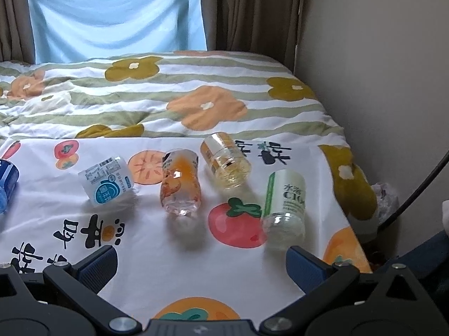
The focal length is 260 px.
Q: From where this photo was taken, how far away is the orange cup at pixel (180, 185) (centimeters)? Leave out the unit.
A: 36.1
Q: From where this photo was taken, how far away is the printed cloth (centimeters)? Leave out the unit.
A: 35.8
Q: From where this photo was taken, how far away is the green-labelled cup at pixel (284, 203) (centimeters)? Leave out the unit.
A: 33.9
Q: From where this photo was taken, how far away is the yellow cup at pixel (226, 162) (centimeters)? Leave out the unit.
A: 39.8
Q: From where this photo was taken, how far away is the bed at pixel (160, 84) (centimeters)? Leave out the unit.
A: 103.5
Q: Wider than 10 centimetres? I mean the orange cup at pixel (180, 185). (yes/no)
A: No.
